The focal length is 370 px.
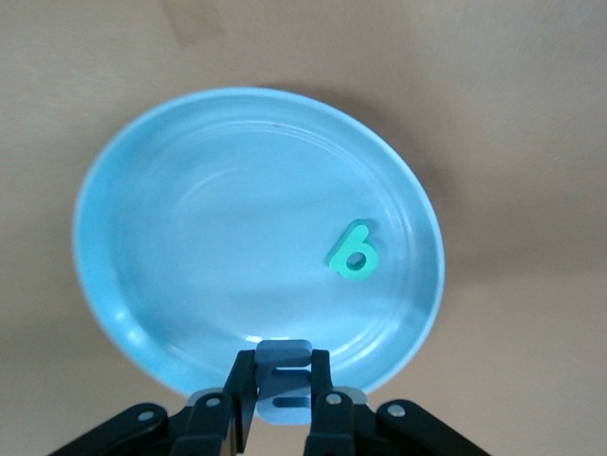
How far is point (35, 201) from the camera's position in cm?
21.3

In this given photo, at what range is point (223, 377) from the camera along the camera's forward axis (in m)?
0.24

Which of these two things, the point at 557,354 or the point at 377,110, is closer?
the point at 377,110

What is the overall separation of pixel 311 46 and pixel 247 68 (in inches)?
1.29

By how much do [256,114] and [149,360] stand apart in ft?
0.54

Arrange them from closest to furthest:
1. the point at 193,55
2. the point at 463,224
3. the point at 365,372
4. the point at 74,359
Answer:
the point at 193,55 < the point at 463,224 < the point at 365,372 < the point at 74,359

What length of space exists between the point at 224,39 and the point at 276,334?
169 mm

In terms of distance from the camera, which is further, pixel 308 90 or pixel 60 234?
pixel 60 234

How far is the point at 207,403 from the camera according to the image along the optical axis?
117 millimetres

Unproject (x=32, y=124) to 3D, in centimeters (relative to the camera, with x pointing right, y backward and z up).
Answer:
(-14.6, -19.4, 5.7)

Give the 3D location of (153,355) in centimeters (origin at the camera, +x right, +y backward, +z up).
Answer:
(-9.7, -23.1, -7.8)

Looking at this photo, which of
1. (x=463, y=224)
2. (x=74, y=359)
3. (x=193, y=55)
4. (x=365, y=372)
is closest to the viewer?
(x=193, y=55)

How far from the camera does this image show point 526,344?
23.3 cm

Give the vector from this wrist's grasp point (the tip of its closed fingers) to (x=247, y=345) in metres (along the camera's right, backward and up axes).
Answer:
(-0.028, -0.074, -0.011)

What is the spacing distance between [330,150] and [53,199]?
16.2 centimetres

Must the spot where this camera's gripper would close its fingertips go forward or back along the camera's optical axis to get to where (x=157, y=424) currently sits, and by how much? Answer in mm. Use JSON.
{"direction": "back", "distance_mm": 57}

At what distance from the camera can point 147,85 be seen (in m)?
0.18

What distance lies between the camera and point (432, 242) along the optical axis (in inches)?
7.34

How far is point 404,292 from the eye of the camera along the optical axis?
21.0 cm

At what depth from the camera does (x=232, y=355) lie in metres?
0.24

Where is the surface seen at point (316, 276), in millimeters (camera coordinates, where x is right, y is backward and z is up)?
(6, -217, -26)

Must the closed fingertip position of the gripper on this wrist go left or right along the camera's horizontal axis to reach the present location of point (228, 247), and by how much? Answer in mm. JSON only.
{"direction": "left", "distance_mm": 35}

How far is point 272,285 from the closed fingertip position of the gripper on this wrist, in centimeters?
6.5

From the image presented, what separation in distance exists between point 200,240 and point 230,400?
0.364 feet

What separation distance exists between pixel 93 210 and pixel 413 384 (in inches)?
8.90

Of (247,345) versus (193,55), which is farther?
(247,345)

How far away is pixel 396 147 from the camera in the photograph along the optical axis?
0.618ft
